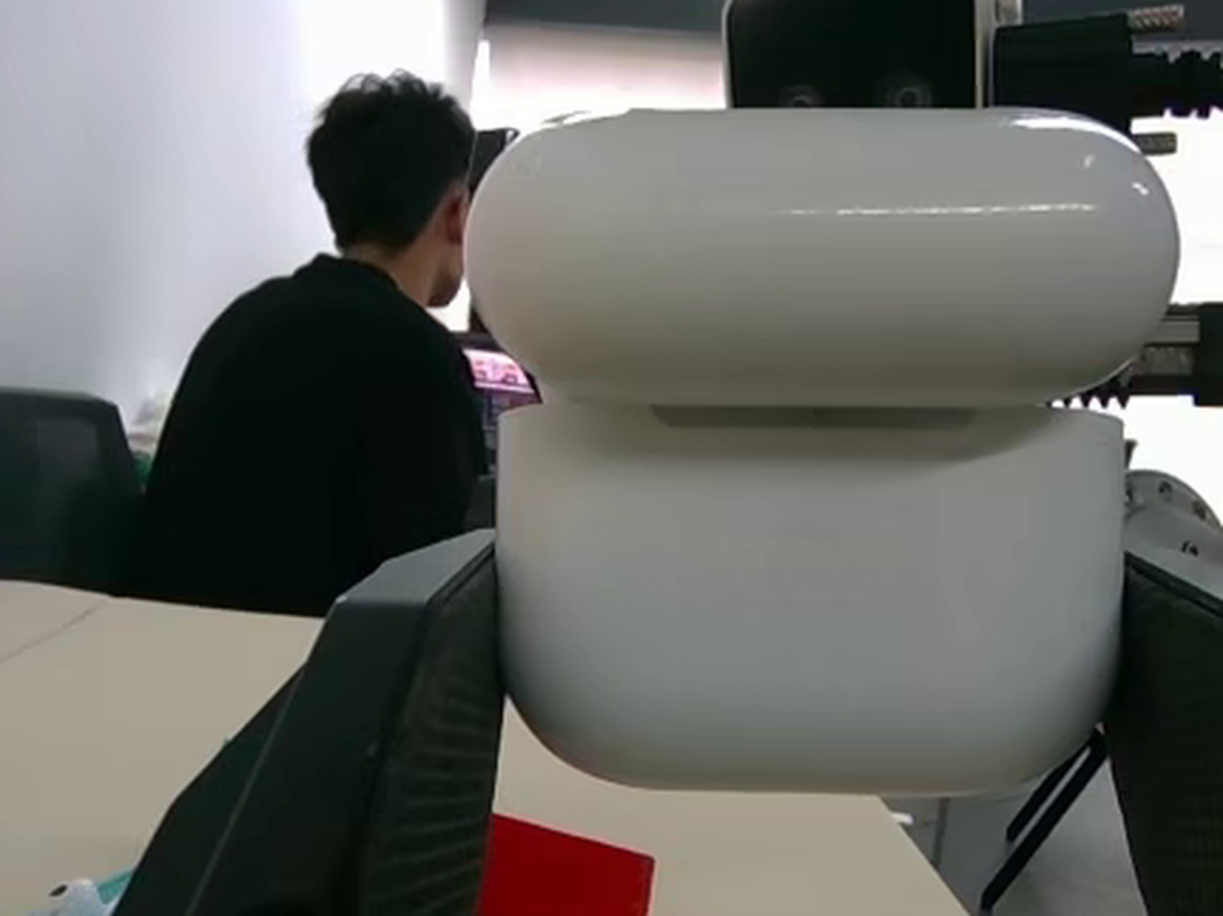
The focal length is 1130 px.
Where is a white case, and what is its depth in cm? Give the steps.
Location: (814, 470)
Edges: (823, 112), (823, 792)
Apparent span = 792 - 112 = 680 px
Physical span ≈ 5.1 cm
Distance = focal length * physical span / apparent span = 1130 * 5.1 / 680 = 8.5 cm
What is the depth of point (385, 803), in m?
0.064
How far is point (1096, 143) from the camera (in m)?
0.076
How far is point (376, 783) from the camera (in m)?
0.064
